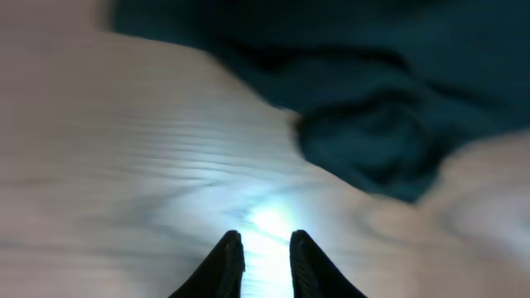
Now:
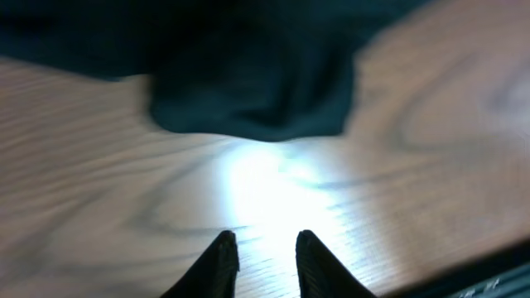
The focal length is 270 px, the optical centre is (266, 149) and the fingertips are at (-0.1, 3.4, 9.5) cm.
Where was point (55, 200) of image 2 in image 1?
[188, 175]
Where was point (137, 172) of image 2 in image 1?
[256, 177]
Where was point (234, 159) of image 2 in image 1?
[330, 194]
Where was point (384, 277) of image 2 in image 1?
out of view
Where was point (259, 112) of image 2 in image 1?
[370, 169]
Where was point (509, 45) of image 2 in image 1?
out of view
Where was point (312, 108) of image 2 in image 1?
[410, 178]
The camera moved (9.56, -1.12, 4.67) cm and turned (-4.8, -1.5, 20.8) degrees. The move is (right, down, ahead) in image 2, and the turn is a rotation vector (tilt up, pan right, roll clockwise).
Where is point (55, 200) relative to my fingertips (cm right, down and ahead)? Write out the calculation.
Same point in image 1: (188, 175)
Lens distortion: small
Without the rotation = (188, 175) rotated by (4.8, 1.5, -20.8) degrees = (206, 177)
Shift in x = 206 - 55 = 151 px
Pixels from centre = 206 - 266 = -60 px
Depth = (focal length · move right - pixels from centre · move ahead) / shift = (270 · 9.56 - (-60) · 4.67) / 151 = (2581.2 - (-280.2)) / 151 = 2861.4 / 151 = 18.9 cm
Right of the camera ≈ -15.0 cm
Down from the camera ≈ 3.6 cm
Offset = (right, down, depth) - fingertips = (-15.0, 3.6, 18.9) - (-0.1, 3.4, 9.5) = (-14.9, 0.2, 9.4) cm
If I closed now, would that point be between the fingertips? no
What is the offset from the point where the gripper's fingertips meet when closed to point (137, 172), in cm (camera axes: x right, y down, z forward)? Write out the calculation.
Same point in image 1: (256, 177)
Lens distortion: small
Without the rotation = (256, 177) rotated by (4.8, 1.5, -20.8) degrees = (269, 155)
Shift in x = 269 - 137 = 132 px
Pixels from centre = 269 - 266 = 3 px
Depth = (focal length · move right - pixels from centre · move ahead) / shift = (270 · 9.56 - 3 · 4.67) / 132 = (2581.2 - 14.01) / 132 = 2567.19 / 132 = 19.4 cm
Right of the camera = (x - centre x) · depth / focal length = (137 - 266) · 19.4 / 270 = -9.3 cm
Down from the camera = (y - centre y) · depth / focal length = (172 - 149) · 19.4 / 270 = 1.7 cm
Offset = (right, down, depth) - fingertips = (-9.3, 1.7, 19.4) - (-0.1, 3.4, 9.5) = (-9.2, -1.7, 9.9) cm
If I closed now, would that point be between the fingertips? no
